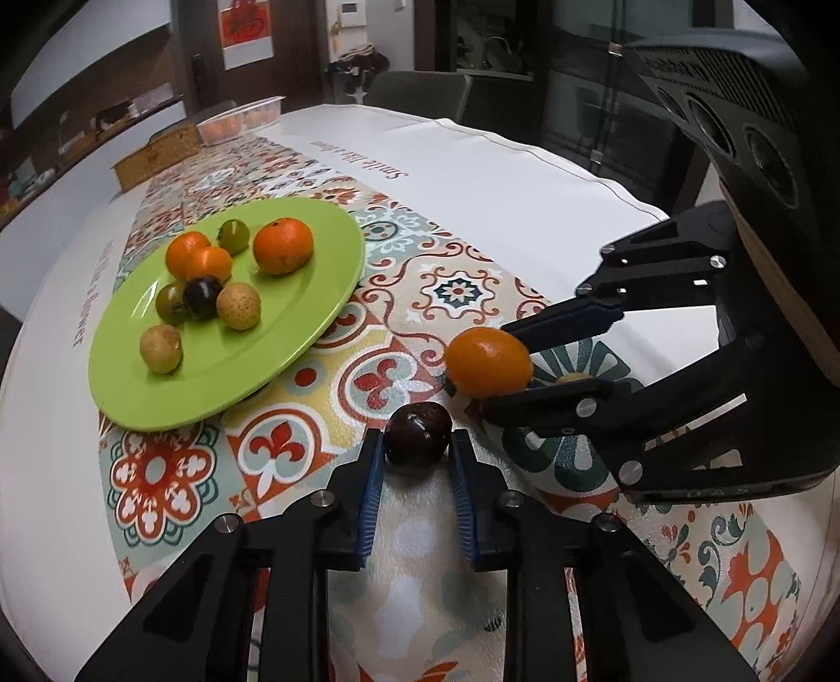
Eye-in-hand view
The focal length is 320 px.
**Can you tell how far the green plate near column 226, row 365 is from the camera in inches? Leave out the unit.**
5.6

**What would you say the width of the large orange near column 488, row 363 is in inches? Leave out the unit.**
1.3

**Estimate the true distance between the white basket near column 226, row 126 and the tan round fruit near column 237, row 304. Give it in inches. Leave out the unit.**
32.4

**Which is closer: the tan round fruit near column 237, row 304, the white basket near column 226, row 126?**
tan round fruit

